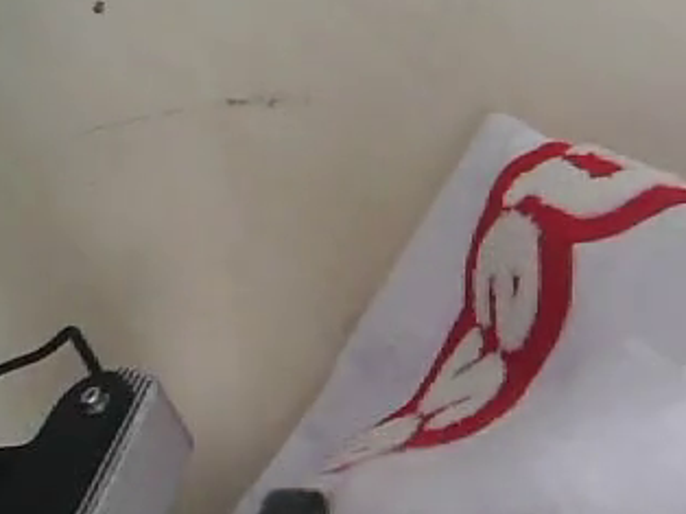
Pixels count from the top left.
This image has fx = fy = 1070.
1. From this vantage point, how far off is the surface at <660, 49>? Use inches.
About 12.9 inches.
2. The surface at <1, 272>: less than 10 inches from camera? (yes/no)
no
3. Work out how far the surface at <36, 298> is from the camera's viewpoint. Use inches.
Maybe 19.1 inches.
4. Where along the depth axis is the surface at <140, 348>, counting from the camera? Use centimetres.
Maybe 42.8 centimetres.
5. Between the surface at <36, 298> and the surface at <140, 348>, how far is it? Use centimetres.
That's roughly 8.4 centimetres.
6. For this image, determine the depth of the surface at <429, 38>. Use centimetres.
I'd say 38.8 centimetres.
